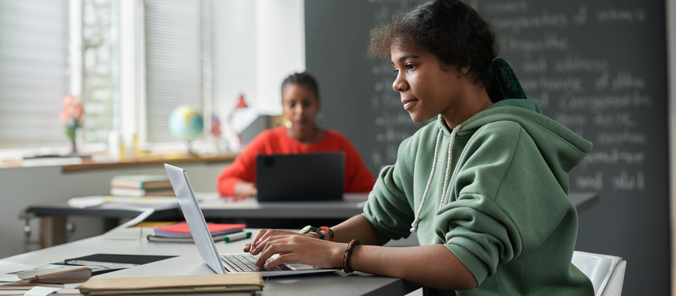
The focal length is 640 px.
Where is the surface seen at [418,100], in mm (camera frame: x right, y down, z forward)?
(159, -94, 1274)

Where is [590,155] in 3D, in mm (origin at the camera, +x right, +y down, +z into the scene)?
(1316, 41, 3348)

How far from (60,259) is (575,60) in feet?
9.11

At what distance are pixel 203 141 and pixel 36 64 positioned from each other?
160 cm

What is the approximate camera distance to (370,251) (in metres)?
1.18

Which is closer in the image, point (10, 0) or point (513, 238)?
point (513, 238)

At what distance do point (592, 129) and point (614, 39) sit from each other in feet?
1.56

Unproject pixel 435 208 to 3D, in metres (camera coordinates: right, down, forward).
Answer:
(0.20, 0.13, 1.33)

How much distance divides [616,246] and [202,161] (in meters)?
2.59

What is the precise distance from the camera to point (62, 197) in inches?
130

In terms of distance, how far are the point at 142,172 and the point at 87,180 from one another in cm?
42

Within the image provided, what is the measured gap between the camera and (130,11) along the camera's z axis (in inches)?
169

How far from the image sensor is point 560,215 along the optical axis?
1182 mm

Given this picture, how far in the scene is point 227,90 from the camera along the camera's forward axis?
529 centimetres

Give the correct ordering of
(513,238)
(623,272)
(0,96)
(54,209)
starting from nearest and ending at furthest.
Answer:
(513,238) < (623,272) < (54,209) < (0,96)

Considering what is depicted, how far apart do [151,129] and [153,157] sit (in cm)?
55

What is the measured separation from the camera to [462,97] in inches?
51.4

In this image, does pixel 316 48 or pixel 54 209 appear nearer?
pixel 54 209

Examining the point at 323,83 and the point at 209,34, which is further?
the point at 209,34

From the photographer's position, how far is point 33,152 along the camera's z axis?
11.7 ft

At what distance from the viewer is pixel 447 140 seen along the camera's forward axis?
1.35 m

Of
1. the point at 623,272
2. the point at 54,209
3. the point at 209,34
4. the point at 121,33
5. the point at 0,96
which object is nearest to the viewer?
the point at 623,272

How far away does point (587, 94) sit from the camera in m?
3.36
